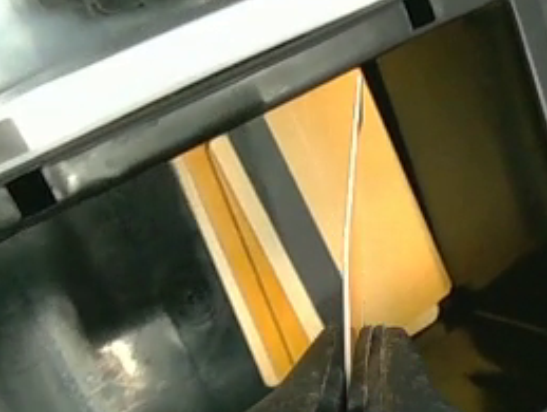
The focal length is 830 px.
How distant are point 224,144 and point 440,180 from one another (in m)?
0.066

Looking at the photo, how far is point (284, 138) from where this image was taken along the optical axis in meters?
0.246

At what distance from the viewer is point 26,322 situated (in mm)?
228

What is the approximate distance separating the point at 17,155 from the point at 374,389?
0.258 ft

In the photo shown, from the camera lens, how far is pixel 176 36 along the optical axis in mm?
160

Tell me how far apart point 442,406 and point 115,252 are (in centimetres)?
15.3

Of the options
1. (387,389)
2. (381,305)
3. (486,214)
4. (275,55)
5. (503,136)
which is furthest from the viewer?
(381,305)

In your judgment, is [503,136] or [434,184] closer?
[503,136]

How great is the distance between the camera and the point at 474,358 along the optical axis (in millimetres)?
244

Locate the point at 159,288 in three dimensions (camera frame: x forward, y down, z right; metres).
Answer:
(0.241, 0.023, -0.031)

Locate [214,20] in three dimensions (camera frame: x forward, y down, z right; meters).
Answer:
(0.163, -0.035, -0.011)

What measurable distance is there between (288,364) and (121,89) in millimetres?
65

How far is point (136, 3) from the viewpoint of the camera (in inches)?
8.72

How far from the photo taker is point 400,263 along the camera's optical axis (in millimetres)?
265

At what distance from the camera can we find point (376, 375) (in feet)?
0.365

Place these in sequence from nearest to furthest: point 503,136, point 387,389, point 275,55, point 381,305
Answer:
point 387,389 → point 275,55 → point 503,136 → point 381,305

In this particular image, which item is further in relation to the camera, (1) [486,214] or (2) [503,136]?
(1) [486,214]

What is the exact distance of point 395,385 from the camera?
10.5cm

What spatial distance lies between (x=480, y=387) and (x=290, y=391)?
0.138 metres

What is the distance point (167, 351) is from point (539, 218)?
112mm

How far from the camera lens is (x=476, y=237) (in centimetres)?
25.1

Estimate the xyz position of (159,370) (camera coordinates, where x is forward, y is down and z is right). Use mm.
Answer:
(244, 47, -32)

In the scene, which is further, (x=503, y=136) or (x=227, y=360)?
(x=227, y=360)
